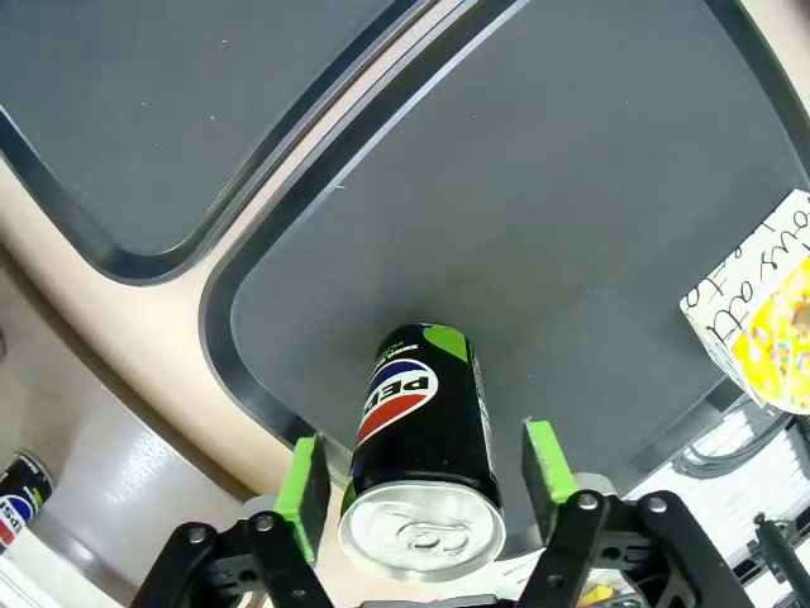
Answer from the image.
the can at (423,512) width, estimated: 1.8 in
depth to the can at (423,512): 4.9 in
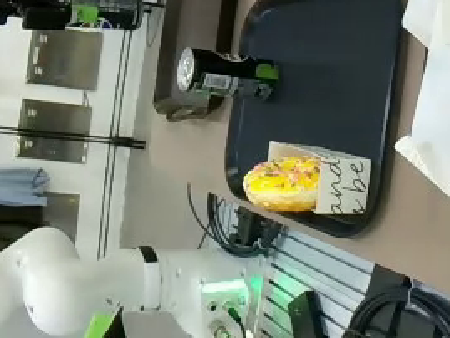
depth to the can at (204,72): 26.9 in
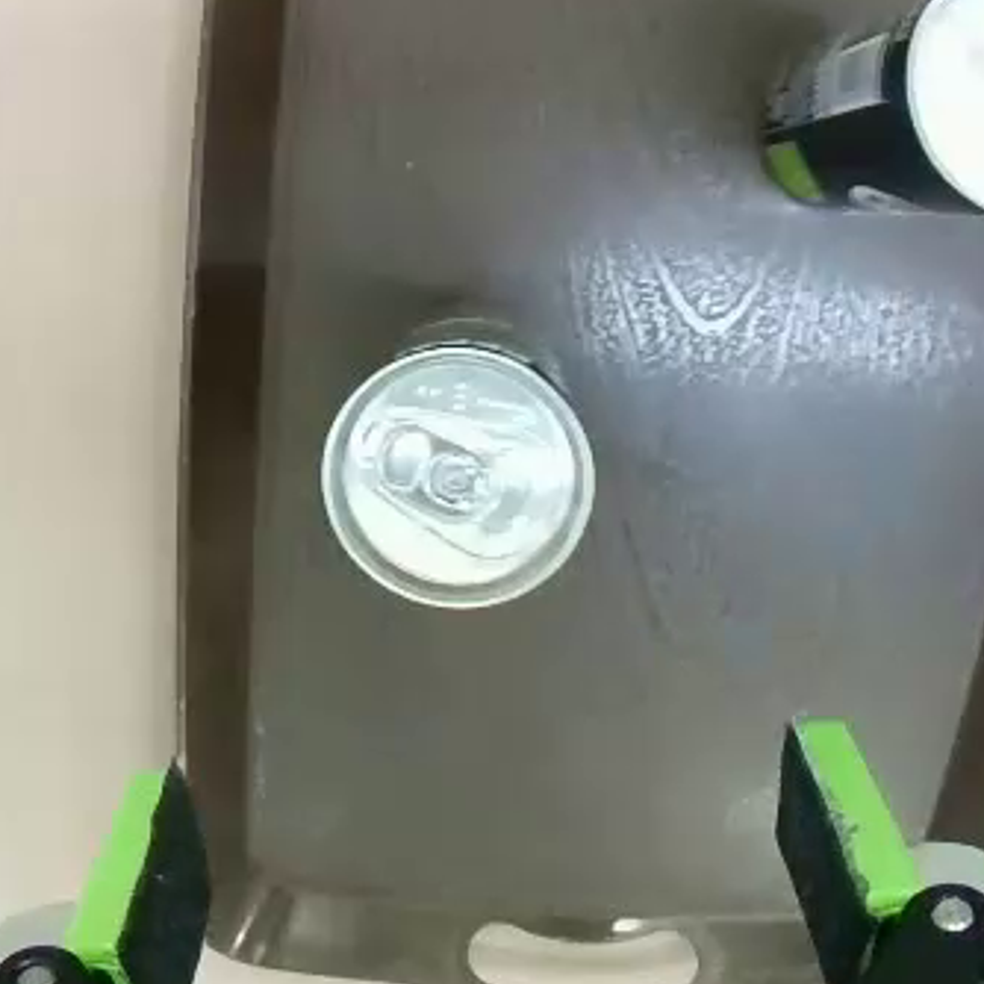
depth to the can at (458,455): 8.2 in
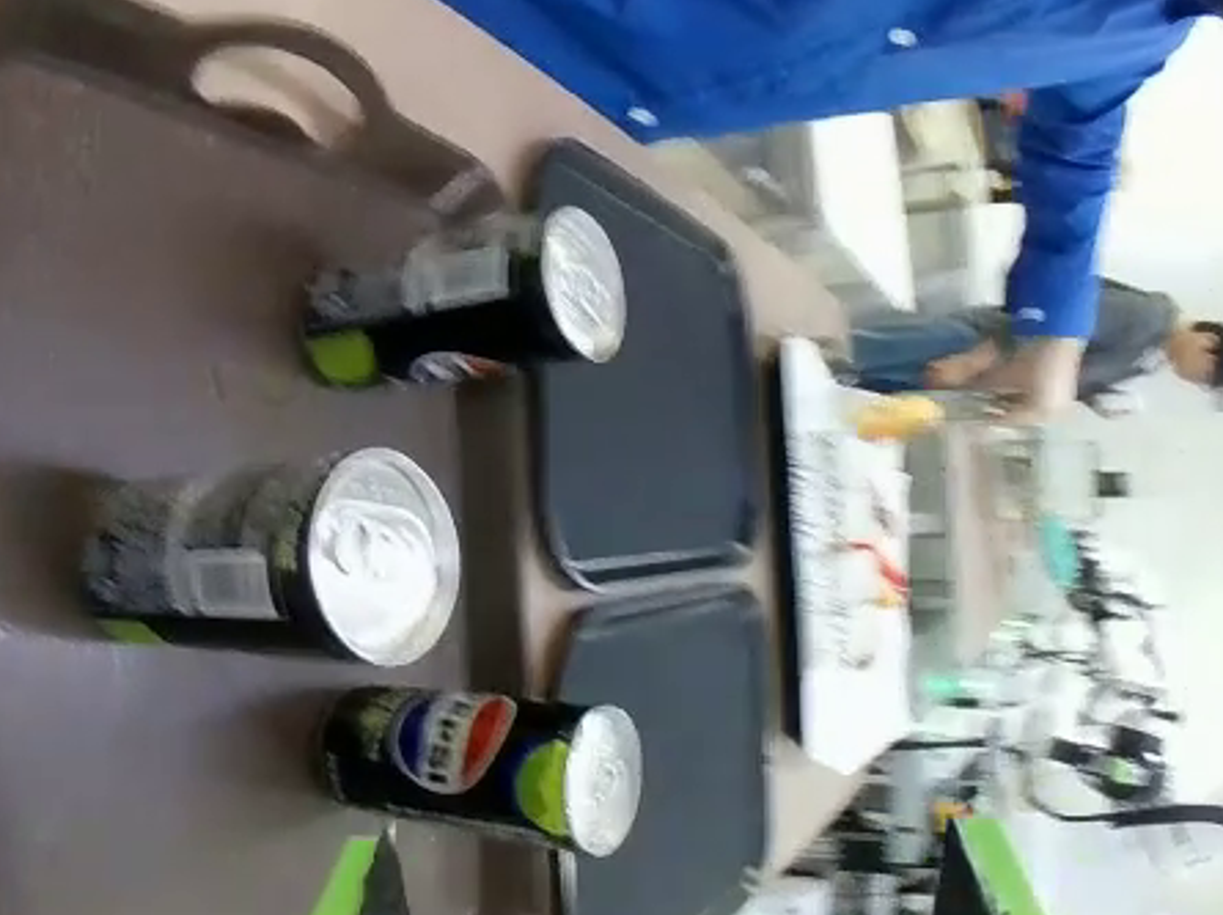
depth to the brown tray: 12.0 in
